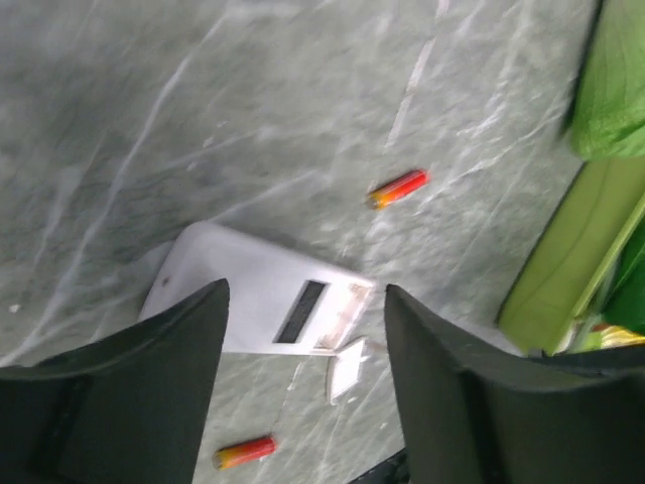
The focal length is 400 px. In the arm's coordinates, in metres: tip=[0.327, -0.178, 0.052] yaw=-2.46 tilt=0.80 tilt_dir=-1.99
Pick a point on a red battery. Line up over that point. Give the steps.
Red battery: pixel (415, 178)
Where the gripper would land: (259, 257)
Error right in the image ~ 0.115 m
Error up in the image ~ 0.003 m
Image right, in the arm's axes = (cos(yaw), sin(yaw)) = (cos(-2.46), sin(-2.46)) = (-0.777, -0.630)
Image up, in the arm's axes = (-sin(yaw), cos(yaw)) = (0.630, -0.777)
Move = error right * image right + error up * image up = 0.115 * (-0.777, -0.630) + 0.003 * (0.630, -0.777) = (-0.087, -0.075) m
New position = tip + move = (0.327, -0.178) + (-0.087, -0.075) = (0.240, -0.253) m
Distance to move = sqrt((-0.087)**2 + (-0.075)**2) = 0.115 m
Lined up already (within 0.02 m)? 0.115 >= 0.02, so no
